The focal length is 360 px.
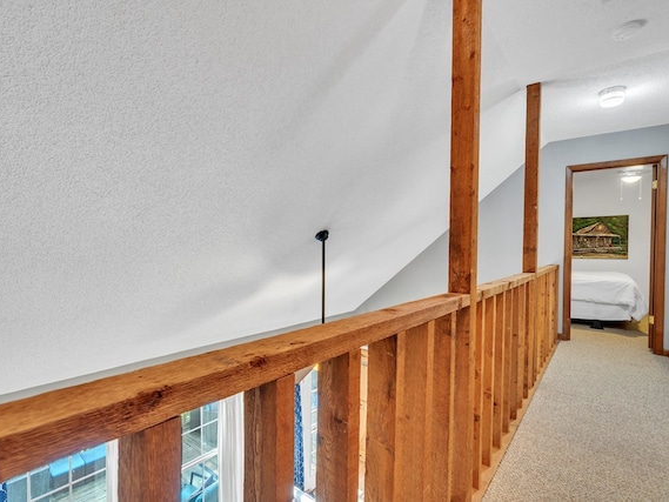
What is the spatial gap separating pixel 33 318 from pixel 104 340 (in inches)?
24.5

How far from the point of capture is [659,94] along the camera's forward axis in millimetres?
2690

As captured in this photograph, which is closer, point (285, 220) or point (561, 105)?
point (285, 220)

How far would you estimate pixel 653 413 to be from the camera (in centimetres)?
218

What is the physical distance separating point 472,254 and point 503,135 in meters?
2.39

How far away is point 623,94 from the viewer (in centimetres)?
269

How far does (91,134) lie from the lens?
4.13 ft

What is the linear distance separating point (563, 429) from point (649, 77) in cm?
249

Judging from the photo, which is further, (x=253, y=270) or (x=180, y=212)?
(x=253, y=270)

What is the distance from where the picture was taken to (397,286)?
520 centimetres

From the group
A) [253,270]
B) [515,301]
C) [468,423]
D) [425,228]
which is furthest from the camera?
[425,228]

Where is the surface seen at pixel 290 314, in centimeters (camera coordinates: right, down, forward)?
(-49, 73, 413)

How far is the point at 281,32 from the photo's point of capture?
4.30 ft

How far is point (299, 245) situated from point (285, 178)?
33.3 inches

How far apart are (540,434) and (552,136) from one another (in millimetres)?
3105

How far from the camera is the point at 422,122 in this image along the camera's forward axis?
227cm

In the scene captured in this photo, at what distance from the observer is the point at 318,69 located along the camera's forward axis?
1511mm

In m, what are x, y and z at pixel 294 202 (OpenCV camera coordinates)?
(-0.24, -0.30, 2.22)

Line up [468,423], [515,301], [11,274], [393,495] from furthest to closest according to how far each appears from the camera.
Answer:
[515,301]
[11,274]
[468,423]
[393,495]

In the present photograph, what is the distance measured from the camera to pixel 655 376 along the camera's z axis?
2744 millimetres

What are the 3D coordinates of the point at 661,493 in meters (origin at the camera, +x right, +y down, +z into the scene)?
(1.44, 1.07, 1.51)

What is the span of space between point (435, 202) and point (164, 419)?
336 centimetres

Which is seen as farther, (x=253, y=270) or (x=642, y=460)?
(x=253, y=270)
